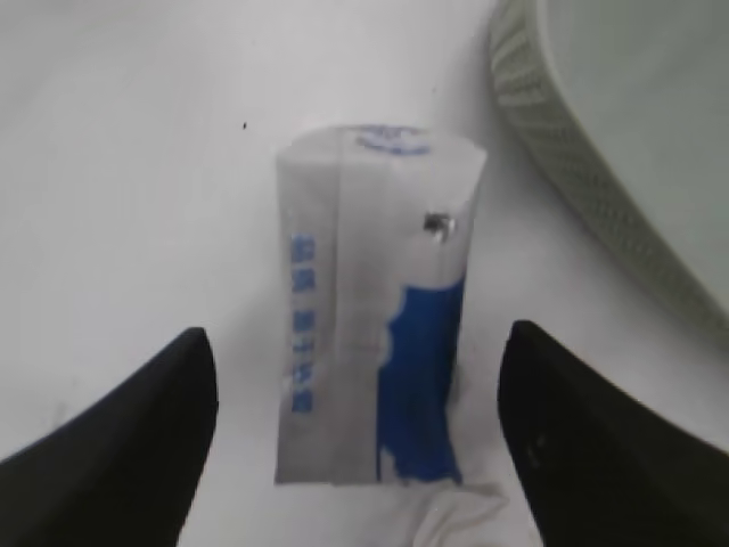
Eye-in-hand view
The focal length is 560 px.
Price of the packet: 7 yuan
From where the camera sits, does the spot at 371,307 lie nearer than the spot at pixel 174,222?
Answer:
yes
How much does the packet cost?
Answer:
7 yuan
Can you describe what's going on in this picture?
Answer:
A white and blue packet with blue characters lies on a pale surface, between two dark gripper fingers. Part of a pale object with a ridged, curved edge shows at the upper right, and the picture is rather blurry.
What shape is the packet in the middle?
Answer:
It is roughly rectangular, taller than it is wide.
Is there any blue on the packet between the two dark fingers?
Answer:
Yes, the packet has a blue section near its lower right.
